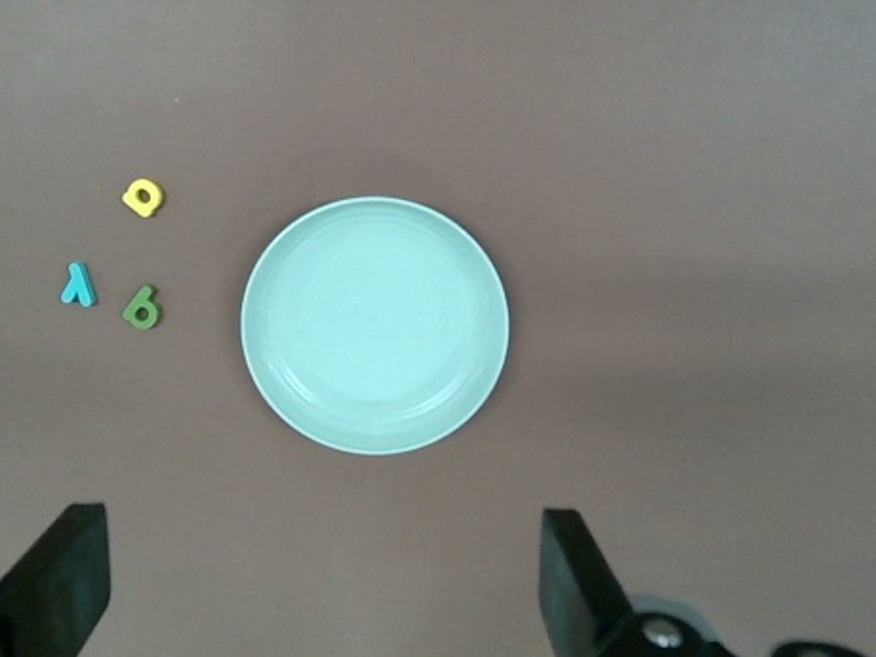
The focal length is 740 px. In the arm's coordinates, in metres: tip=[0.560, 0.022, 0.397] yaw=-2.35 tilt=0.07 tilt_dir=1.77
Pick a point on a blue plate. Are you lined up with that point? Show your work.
Blue plate: at (372, 318)
Where the gripper would land: (379, 245)
Error right in the picture: about -0.007 m
Error up in the picture: about -0.057 m
Picture right, in the arm's axes = (cos(yaw), sin(yaw)) = (cos(-2.35), sin(-2.35)) = (-0.703, -0.711)
Picture up, in the arm's axes = (-sin(yaw), cos(yaw)) = (0.711, -0.703)
Move = error right * picture right + error up * picture up = -0.007 * (-0.703, -0.711) + (-0.057) * (0.711, -0.703) = (-0.036, 0.045) m
Goal = tip + move = (0.560, 0.022) + (-0.036, 0.045) = (0.524, 0.067) m
Distance to move = sqrt((-0.036)^2 + 0.045^2) = 0.058 m
Lined up (within 0.02 m)? 0.058 >= 0.02, so no
